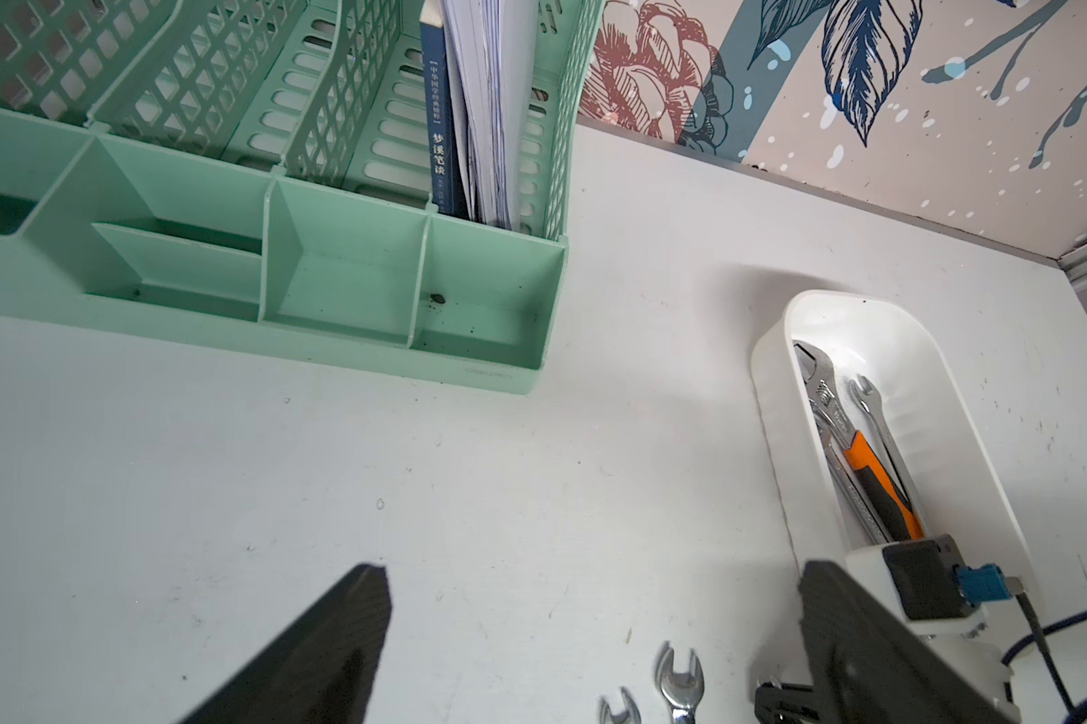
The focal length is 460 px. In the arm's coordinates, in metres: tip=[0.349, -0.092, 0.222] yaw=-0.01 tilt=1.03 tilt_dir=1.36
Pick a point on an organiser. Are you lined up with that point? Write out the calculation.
Organiser: pixel (198, 200)
Where the gripper would land if lowered vertically: (481, 596)
Gap right in the picture ~ -0.190 m
Gap up in the picture ~ 0.186 m
Picture right, in the arm's axes = (cos(yaw), sin(yaw)) = (cos(-0.01), sin(-0.01)) = (1.000, -0.010)
Picture up, in the arm's axes = (-sin(yaw), cos(yaw)) = (0.010, 1.000)
Move = gap right * picture right + gap up * picture up = -0.190 * (1.000, -0.010) + 0.186 * (0.010, 1.000) = (-0.188, 0.188) m
New position = tip + move = (0.349, -0.092) + (-0.188, 0.188) = (0.161, 0.096) m
Length of the move = sqrt((-0.188)**2 + 0.188**2) = 0.266 m
Lined up (within 0.02 m)? 0.266 >= 0.02, so no
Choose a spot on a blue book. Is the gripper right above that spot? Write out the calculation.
Blue book: pixel (448, 198)
Where the gripper would land if lowered vertically: (481, 596)
Gap right in the picture ~ -0.053 m
Gap up in the picture ~ 0.191 m
Picture right, in the arm's axes = (cos(yaw), sin(yaw)) = (cos(-0.01), sin(-0.01)) = (1.000, -0.010)
Picture up, in the arm's axes = (-sin(yaw), cos(yaw)) = (0.010, 1.000)
Move = gap right * picture right + gap up * picture up = -0.053 * (1.000, -0.010) + 0.191 * (0.010, 1.000) = (-0.051, 0.192) m
New position = tip + move = (0.349, -0.092) + (-0.051, 0.192) = (0.298, 0.100) m
Length of the move = sqrt((-0.051)**2 + 0.192**2) = 0.199 m
Lined up (within 0.02 m)? 0.199 >= 0.02, so no
